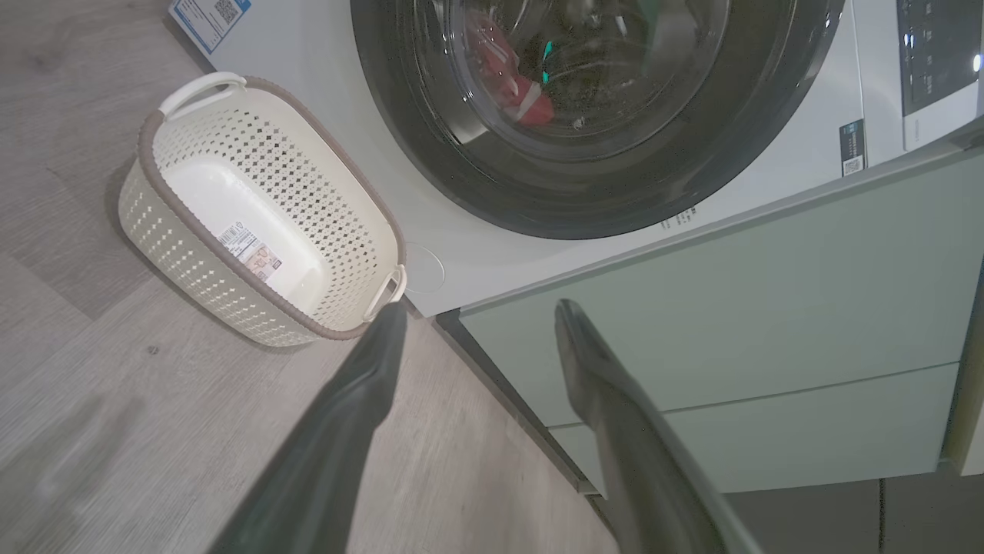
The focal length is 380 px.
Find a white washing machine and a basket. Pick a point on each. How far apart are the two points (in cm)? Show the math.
White washing machine: pixel (572, 131), depth ≈ 55.8 cm
Basket: pixel (254, 214), depth ≈ 56.1 cm
Difference across the image ≈ 49.2 cm
Depth difference = 56.1 − 55.8 = 0.3 cm
Distance = √(difference across the image² + depth difference²) = √(49.2² + 0.3²) = 49.2 cm
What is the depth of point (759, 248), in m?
0.563
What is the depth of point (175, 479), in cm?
39.0
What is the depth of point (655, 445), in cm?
6.3
